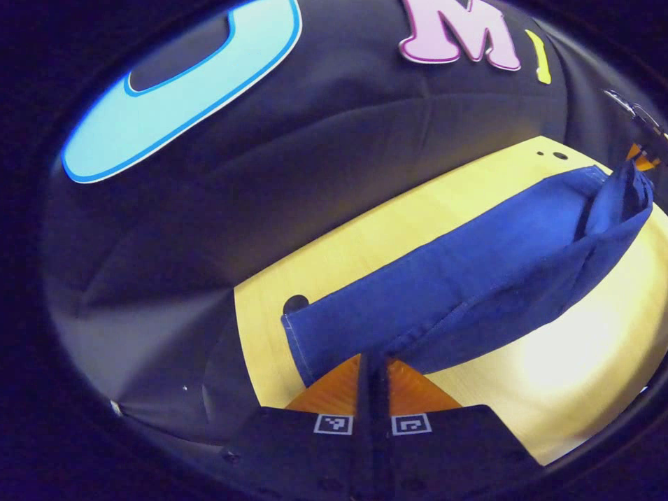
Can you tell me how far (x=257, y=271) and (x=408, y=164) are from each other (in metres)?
0.372

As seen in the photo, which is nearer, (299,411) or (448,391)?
(299,411)

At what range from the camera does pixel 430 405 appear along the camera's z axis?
0.228 feet

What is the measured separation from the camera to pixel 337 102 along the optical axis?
8.61 inches

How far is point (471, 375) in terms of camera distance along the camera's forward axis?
0.637ft

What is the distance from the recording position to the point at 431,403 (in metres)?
0.071

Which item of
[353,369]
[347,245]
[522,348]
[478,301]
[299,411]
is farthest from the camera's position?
[347,245]

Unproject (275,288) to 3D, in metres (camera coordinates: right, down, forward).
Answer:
(-0.111, 0.080, 0.408)

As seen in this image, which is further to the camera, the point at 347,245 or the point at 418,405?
the point at 347,245

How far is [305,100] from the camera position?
20.1 cm

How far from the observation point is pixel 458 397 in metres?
0.181

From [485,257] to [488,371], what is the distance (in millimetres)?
199

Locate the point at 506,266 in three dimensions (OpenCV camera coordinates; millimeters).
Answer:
(261, 28, 267)

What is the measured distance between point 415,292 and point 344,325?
0.383 feet

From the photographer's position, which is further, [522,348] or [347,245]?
[347,245]

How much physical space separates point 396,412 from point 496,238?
1.180ft

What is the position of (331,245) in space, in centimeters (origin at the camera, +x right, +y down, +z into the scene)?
(-0.6, -1.0, 42.5)

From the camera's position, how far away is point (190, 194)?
23.9 cm

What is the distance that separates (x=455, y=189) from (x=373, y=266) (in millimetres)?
273

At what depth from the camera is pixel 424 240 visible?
360 mm

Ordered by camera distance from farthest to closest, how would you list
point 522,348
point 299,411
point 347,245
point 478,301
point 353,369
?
point 347,245 > point 478,301 > point 522,348 > point 353,369 > point 299,411

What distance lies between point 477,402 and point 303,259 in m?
0.392

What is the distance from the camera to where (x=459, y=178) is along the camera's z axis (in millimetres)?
437
